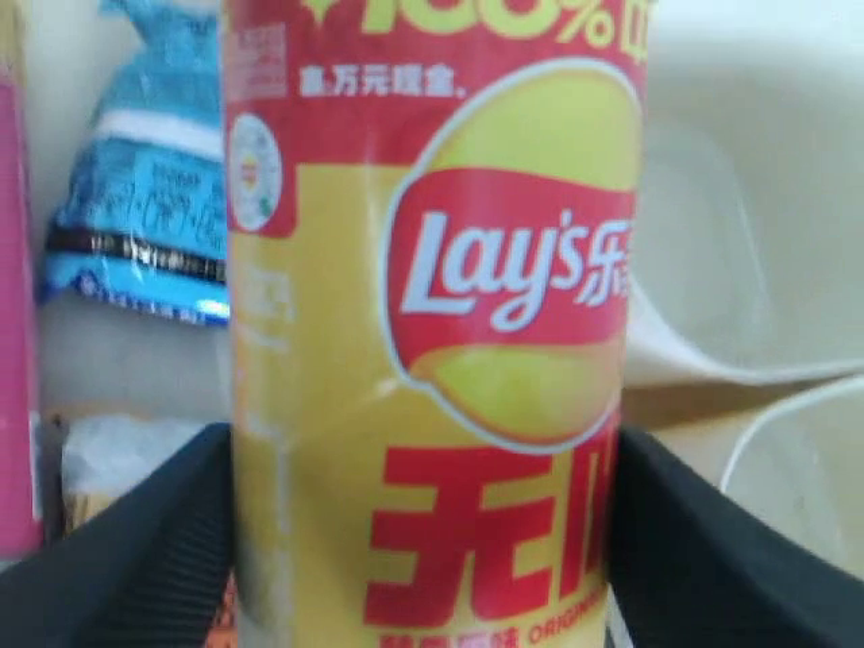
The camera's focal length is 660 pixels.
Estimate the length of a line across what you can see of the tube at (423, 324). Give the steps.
Physical span: about 5.4 cm
Endpoints: (232, 324), (625, 324)
Span in pixels = 625 - 232 = 393 px
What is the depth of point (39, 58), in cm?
30.5
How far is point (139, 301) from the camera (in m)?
0.27
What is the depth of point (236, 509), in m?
0.10
